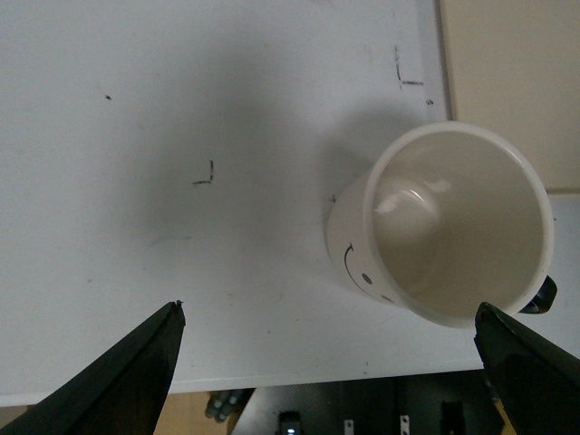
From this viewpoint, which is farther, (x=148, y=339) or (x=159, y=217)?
(x=159, y=217)

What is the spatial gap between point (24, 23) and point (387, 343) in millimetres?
306

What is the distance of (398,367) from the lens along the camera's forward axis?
233mm

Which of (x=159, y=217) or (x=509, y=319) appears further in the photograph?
(x=159, y=217)

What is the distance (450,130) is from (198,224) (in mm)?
151

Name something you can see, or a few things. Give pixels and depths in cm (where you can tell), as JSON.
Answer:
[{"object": "table", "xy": [136, 109], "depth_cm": 22.9}, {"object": "mug", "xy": [445, 223], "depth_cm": 24.1}, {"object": "handle", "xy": [544, 294]}]

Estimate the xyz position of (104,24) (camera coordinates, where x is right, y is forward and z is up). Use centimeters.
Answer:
(-12.0, 23.2, 12.9)

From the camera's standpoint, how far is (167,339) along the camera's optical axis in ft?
0.289

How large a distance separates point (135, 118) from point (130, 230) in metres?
0.072

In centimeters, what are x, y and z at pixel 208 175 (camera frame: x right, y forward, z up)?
(-5.2, 23.2, 3.0)

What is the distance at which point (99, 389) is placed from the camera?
0.218 ft

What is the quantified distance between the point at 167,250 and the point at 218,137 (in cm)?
8.0

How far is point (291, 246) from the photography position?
23.4 centimetres

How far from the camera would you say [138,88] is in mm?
231

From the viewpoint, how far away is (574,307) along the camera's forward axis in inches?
10.06

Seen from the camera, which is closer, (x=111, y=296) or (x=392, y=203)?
(x=111, y=296)

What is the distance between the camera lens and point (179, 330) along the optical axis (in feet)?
0.324

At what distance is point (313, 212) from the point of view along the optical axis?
239mm
